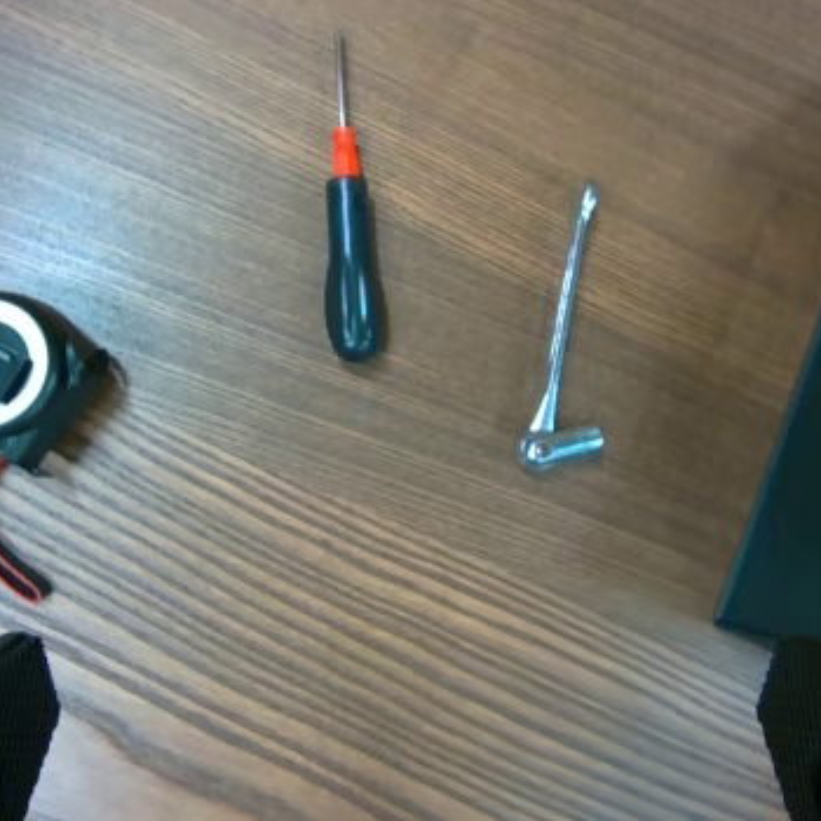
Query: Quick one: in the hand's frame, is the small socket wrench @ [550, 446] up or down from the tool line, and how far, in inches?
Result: 3.3 down
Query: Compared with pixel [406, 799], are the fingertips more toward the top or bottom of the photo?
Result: top
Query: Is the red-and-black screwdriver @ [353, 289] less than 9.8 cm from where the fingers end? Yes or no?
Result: no
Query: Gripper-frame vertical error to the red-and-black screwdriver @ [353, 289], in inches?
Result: 0.9 down
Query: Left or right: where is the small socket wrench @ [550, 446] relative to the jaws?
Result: right
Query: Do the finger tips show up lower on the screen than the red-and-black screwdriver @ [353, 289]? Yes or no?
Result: yes
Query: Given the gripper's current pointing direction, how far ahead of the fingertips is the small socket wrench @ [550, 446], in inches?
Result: 8.0
